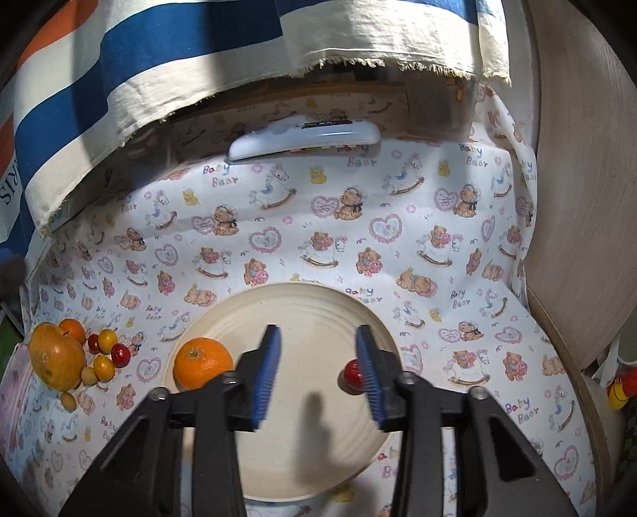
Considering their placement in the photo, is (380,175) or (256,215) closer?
(380,175)

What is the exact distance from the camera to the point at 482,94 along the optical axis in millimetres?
191

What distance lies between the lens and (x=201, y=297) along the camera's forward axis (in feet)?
0.899

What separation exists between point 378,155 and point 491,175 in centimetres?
13.5

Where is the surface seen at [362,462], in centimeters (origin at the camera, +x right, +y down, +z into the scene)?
(2.6, 11.8, 11.2)

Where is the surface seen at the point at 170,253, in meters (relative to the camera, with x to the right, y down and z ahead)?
(-0.182, -0.018, 0.260)

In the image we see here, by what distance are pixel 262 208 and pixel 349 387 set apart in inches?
7.17

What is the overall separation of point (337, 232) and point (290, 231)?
0.163 feet

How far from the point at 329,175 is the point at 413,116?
0.127 m

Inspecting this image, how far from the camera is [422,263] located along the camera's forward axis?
25.3cm

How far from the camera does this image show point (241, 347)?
0.207 m

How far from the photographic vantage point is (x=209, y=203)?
224 millimetres

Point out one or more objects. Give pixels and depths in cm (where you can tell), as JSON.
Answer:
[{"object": "large yellow-orange fruit", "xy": [56, 356]}, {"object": "striped fabric", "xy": [167, 64]}, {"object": "bear-print cloth", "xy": [279, 223], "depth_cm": 24.8}]

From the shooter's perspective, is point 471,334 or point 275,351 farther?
point 471,334

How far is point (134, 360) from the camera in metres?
0.203

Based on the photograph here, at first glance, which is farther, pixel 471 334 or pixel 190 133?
pixel 190 133

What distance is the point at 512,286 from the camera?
9.78 inches

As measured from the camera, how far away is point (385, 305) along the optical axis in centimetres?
23.8
